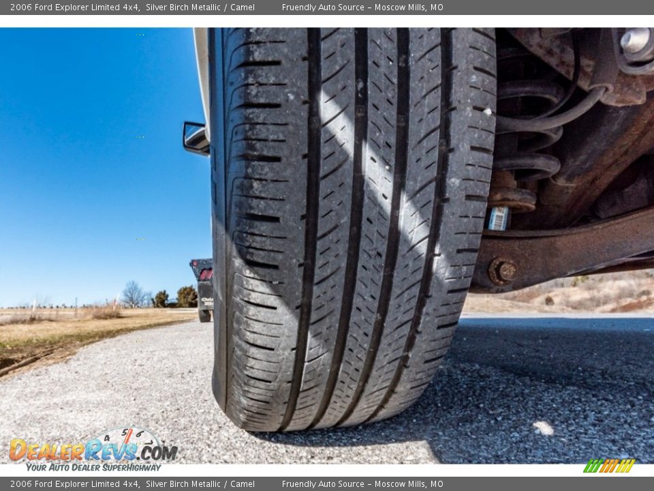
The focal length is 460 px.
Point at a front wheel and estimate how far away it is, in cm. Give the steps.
Position in the image: (345, 214)
Edge pixels: (304, 427), (378, 28)
Apparent size = √((378 − 304)² + (427 − 28)²) = 406 px
Actual size ≈ 42.0 cm
Depth = focal length × actual size / apparent size = 460 × 42.0 / 406 = 47.6 cm
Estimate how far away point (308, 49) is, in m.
0.444
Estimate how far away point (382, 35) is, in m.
0.457
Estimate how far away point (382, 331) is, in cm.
50.4
